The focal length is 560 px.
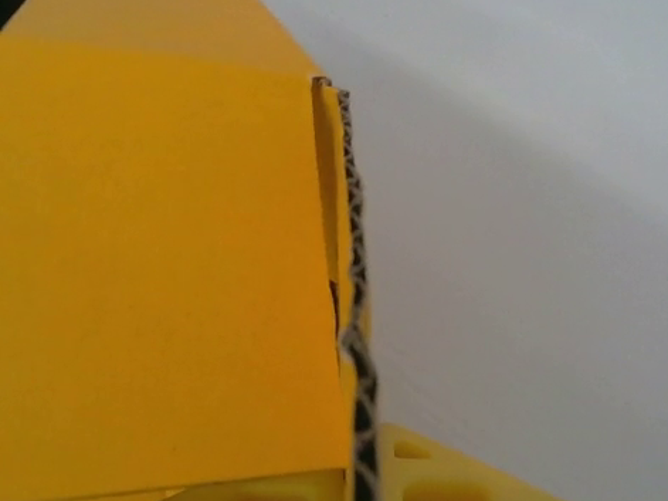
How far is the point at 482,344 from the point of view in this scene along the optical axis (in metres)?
0.231

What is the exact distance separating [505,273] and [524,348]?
1.39 inches

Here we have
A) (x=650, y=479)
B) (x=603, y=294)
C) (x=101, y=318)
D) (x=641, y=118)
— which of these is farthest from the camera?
(x=641, y=118)

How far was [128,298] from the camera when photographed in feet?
0.230

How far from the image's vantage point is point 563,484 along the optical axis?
0.201 metres

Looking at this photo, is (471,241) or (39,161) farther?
(471,241)

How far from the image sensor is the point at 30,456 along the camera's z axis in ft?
0.204

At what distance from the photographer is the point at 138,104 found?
3.04 inches

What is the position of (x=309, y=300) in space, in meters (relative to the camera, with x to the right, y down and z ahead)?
(-0.003, 0.007, 0.075)

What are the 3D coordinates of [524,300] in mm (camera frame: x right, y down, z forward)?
(82, 22, 238)

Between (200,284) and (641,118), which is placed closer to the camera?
(200,284)

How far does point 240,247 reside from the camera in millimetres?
74

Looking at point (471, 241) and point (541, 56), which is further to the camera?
point (541, 56)

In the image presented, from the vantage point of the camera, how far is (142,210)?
0.237ft

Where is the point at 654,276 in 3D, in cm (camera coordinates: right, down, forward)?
(13.9, 1.1, 23.4)

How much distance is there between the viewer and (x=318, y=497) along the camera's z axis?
0.069 m

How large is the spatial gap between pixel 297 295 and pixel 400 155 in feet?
0.727

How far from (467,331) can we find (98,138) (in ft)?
0.622

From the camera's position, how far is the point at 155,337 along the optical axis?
0.069 m

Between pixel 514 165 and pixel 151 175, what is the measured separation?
231 mm

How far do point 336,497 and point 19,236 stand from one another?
0.050 metres

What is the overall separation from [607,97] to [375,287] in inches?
6.36

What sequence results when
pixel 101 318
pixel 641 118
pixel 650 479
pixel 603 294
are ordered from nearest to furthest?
pixel 101 318 < pixel 650 479 < pixel 603 294 < pixel 641 118
